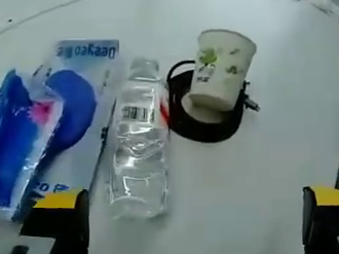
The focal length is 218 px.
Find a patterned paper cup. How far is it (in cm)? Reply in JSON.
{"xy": [221, 67], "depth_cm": 23.2}
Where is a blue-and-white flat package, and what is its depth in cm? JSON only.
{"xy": [84, 108], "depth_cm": 21.3}
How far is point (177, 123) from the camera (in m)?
0.240
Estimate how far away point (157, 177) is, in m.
0.171
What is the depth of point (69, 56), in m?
0.252
